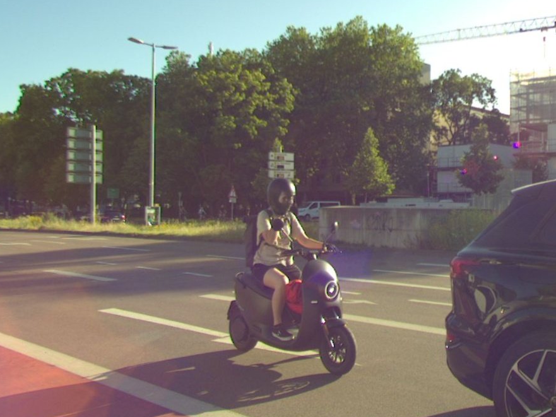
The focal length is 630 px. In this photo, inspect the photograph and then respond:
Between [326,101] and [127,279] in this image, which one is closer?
[127,279]

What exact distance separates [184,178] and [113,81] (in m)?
18.6

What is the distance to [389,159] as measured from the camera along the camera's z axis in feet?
258

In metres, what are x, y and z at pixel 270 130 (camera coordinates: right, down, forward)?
(-0.59, -7.96, 66.94)

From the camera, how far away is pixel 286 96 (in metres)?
69.2

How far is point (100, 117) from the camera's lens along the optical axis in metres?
80.1

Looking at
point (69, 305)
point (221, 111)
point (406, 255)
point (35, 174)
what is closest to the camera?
point (69, 305)

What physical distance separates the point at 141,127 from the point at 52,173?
10.6 m

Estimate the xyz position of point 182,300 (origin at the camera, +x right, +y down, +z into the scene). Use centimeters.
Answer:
(-139, 136, 1003)

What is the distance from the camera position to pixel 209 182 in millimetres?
61870

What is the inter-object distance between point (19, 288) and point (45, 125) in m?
78.5

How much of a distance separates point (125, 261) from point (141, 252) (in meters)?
2.83

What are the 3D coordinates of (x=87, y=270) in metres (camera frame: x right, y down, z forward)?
(-4.13, 1.34, 15.13)

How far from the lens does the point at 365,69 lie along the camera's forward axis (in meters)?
77.4

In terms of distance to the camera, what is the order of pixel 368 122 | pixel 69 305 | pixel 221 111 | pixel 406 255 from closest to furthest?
1. pixel 69 305
2. pixel 406 255
3. pixel 221 111
4. pixel 368 122

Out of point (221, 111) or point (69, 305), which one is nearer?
point (69, 305)

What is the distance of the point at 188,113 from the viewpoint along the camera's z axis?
6308 centimetres

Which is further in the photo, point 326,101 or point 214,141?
point 326,101

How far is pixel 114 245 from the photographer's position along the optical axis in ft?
79.9

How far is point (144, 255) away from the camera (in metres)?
18.9

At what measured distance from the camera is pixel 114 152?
79.4 metres

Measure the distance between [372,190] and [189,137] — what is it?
3448cm

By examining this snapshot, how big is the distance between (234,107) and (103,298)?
57.4 m
